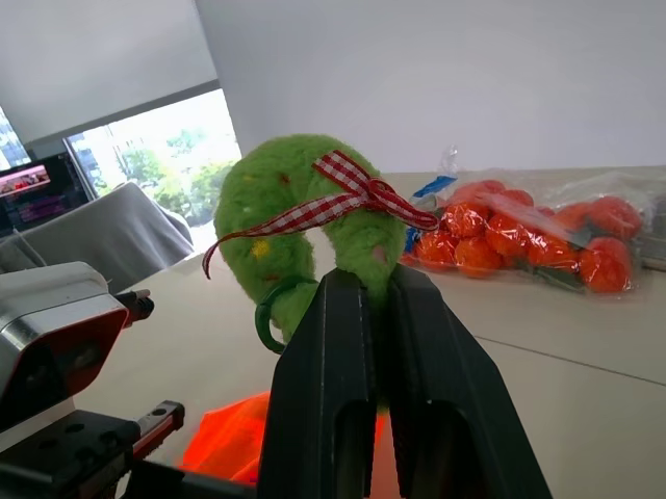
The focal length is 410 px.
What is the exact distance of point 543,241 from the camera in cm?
34.4

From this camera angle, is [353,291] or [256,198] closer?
[353,291]

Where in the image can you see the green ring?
(301, 213)

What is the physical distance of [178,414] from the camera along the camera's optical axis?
0.20 metres

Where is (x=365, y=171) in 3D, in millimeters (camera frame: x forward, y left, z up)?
(95, -9, 18)

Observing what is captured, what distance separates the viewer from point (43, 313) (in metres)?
0.12

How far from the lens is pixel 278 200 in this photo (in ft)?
0.35

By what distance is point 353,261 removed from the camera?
8.6 centimetres

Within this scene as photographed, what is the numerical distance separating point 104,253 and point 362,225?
38.67 inches

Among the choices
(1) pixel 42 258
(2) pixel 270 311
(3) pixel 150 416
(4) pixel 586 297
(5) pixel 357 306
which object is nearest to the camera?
(5) pixel 357 306

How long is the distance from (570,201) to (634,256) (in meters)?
0.09

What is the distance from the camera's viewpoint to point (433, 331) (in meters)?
0.07

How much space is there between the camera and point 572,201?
1.300 ft

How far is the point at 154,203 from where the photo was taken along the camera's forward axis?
1100 mm

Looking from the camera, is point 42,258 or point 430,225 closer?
point 430,225

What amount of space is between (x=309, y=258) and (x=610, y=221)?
33.1 centimetres

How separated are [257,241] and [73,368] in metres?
0.08

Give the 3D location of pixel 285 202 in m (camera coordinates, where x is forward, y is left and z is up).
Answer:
(0.107, 0.011, 0.013)
